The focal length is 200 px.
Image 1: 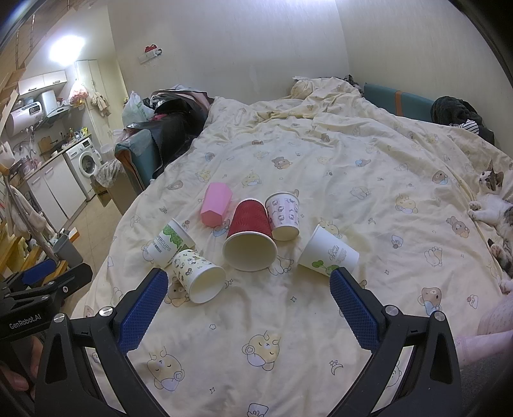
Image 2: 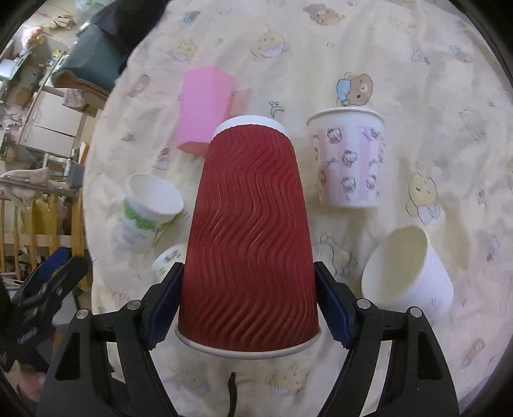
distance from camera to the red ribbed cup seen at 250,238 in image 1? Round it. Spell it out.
thirty centimetres
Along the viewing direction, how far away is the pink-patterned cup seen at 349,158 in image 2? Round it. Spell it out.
twelve centimetres
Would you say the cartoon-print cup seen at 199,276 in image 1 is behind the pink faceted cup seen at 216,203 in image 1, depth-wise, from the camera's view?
no
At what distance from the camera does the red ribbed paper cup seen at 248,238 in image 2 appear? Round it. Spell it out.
eight centimetres
